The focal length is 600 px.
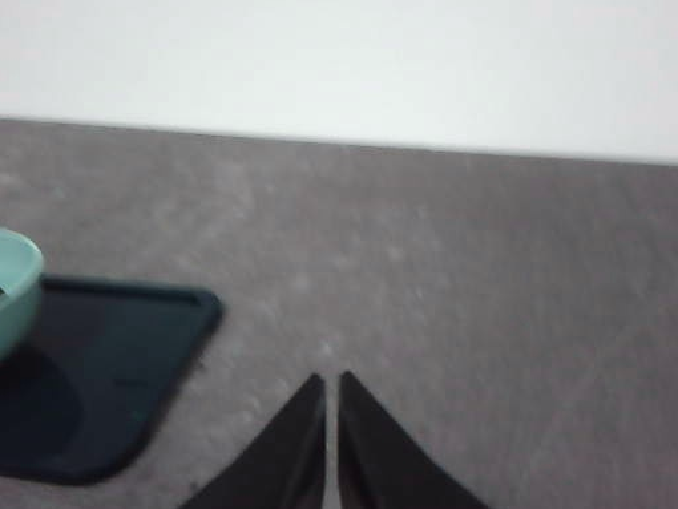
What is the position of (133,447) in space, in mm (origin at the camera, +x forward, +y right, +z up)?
(289, -99, -93)

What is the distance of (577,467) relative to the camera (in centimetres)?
29.0

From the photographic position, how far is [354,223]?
20.66 inches

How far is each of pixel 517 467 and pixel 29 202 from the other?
18.92 inches

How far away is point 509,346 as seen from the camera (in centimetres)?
37.3

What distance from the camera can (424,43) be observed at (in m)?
0.658

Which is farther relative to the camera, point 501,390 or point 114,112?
point 114,112

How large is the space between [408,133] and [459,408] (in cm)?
44.5

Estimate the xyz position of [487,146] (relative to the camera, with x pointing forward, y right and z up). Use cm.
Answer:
(69.6, 17.1, 12.5)

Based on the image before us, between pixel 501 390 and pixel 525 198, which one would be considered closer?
pixel 501 390

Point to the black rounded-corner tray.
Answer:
(111, 370)

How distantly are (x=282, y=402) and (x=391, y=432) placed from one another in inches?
9.43

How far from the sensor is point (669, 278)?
44.9 centimetres

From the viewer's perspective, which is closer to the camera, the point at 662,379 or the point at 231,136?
the point at 662,379

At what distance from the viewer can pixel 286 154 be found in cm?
68.6

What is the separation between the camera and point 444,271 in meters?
0.453

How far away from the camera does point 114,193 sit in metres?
0.579

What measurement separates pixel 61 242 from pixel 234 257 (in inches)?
5.74
